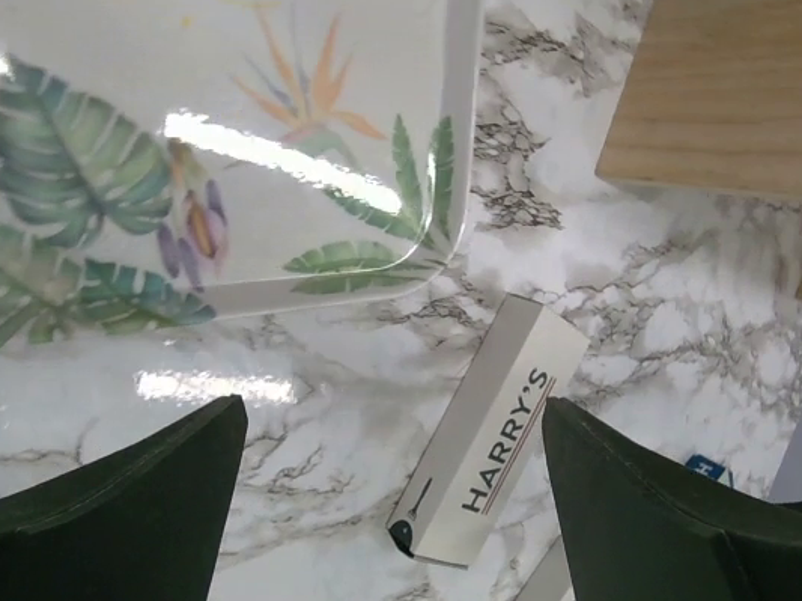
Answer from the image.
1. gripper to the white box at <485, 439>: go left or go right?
right
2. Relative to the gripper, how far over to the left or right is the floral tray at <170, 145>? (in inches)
left by 3.5in
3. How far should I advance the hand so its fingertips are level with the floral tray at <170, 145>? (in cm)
roughly 12.2cm
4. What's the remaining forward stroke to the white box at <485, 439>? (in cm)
roughly 9.5cm
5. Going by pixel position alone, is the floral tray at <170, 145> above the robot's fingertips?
yes
